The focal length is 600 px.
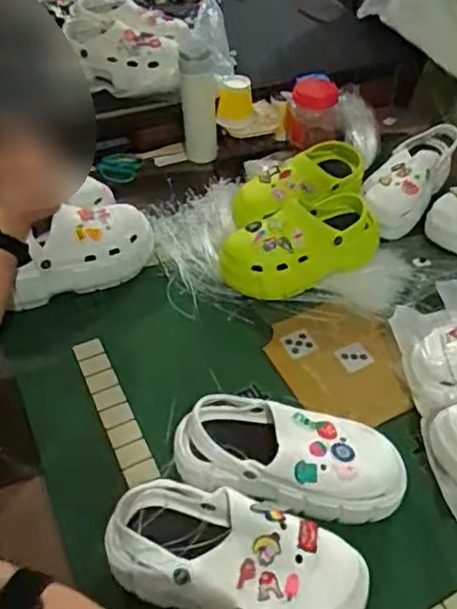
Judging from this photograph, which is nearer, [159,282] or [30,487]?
[30,487]

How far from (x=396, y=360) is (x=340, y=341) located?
0.08 metres

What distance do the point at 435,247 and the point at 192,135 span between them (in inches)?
19.79

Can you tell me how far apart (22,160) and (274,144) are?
1.593 ft

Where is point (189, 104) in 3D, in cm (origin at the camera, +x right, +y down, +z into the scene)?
(-7.3, -37.7, 112.6)

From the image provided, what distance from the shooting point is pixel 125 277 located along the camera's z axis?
0.93 meters

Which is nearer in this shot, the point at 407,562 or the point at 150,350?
the point at 407,562

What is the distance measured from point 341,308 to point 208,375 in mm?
220

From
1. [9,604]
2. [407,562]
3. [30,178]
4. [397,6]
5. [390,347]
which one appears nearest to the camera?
[9,604]

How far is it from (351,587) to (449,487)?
17.7cm

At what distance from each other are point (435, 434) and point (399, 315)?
197mm

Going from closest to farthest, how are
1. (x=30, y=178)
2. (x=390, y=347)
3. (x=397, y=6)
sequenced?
(x=390, y=347) < (x=30, y=178) < (x=397, y=6)

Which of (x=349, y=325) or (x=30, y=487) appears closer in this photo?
(x=30, y=487)

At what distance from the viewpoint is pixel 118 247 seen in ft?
2.98

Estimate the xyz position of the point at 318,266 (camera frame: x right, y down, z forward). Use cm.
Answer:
(13.4, -5.6, 89.4)

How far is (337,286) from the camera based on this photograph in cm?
91.2

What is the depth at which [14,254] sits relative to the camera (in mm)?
827

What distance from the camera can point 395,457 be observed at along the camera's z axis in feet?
2.18

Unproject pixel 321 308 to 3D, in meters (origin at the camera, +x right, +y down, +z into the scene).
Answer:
(0.139, 0.006, 0.896)

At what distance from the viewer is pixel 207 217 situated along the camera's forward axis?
1033 millimetres

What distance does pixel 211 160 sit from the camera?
117.3 centimetres

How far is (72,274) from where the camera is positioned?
893mm

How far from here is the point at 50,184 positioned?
954 millimetres
